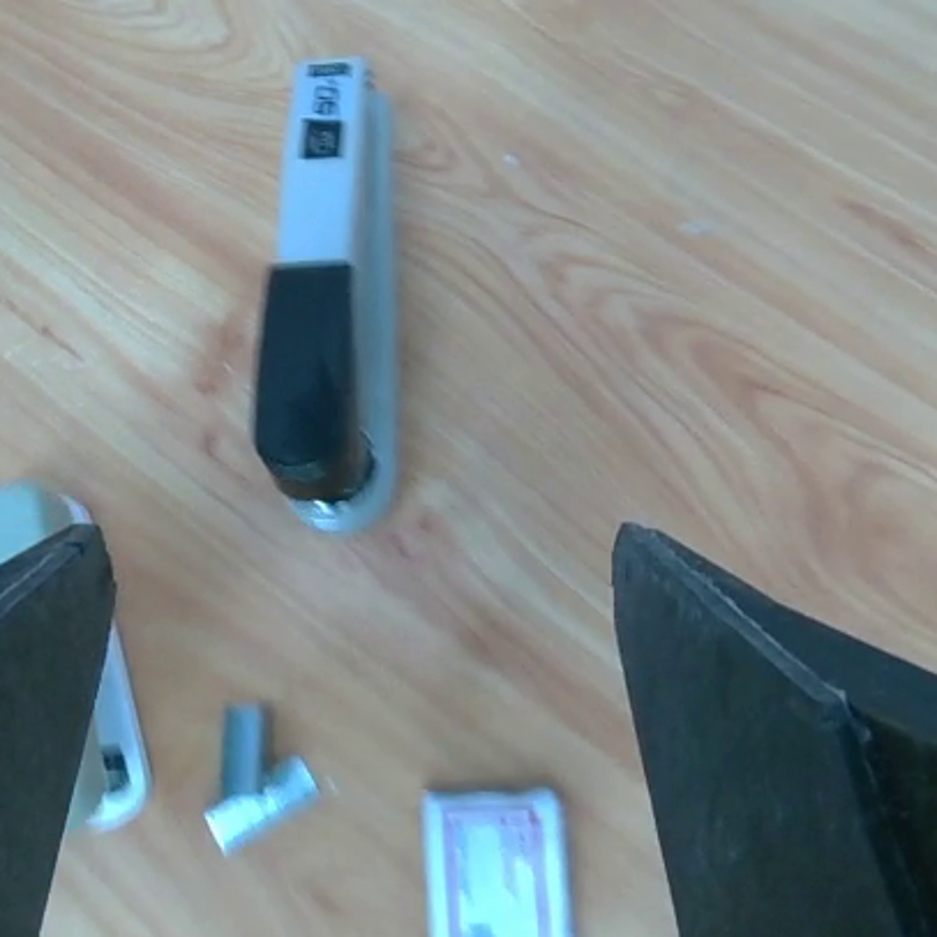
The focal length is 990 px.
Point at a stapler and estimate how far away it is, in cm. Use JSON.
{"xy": [324, 301], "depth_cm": 27.9}
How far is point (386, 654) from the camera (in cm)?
30.9
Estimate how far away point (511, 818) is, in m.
0.281
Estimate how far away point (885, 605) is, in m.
0.286
